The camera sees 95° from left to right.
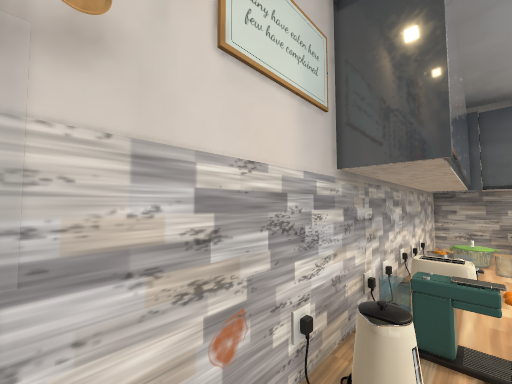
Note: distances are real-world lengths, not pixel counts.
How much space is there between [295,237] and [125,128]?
0.475 metres

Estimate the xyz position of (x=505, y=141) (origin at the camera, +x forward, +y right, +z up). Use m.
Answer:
(2.045, 2.179, 0.441)

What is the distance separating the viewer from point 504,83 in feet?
6.433

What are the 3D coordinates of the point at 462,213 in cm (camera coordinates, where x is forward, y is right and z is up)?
(246.2, 217.0, -22.6)

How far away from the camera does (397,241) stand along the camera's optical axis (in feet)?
4.674

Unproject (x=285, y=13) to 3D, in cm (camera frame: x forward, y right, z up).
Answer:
(63.5, 8.0, 48.4)

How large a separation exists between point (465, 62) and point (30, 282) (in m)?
2.465

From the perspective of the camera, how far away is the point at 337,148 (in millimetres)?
858

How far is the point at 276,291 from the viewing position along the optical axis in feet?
1.881

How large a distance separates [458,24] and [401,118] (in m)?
1.160

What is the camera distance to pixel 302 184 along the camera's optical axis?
0.678 meters

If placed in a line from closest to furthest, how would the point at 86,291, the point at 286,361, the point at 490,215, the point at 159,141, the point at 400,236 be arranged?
the point at 86,291, the point at 159,141, the point at 286,361, the point at 400,236, the point at 490,215

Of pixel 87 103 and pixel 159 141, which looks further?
pixel 159 141

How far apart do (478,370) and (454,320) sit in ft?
0.407

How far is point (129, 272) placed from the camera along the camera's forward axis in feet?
1.104

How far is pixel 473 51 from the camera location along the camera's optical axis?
5.083ft

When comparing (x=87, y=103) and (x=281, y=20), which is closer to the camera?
(x=87, y=103)

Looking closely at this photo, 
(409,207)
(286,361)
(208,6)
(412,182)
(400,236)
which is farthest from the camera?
(409,207)

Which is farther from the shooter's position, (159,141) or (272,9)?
(272,9)

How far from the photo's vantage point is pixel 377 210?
1.168m

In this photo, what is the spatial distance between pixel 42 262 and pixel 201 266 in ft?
0.719

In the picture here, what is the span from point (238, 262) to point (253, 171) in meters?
0.201

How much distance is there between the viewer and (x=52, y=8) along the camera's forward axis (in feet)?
0.948
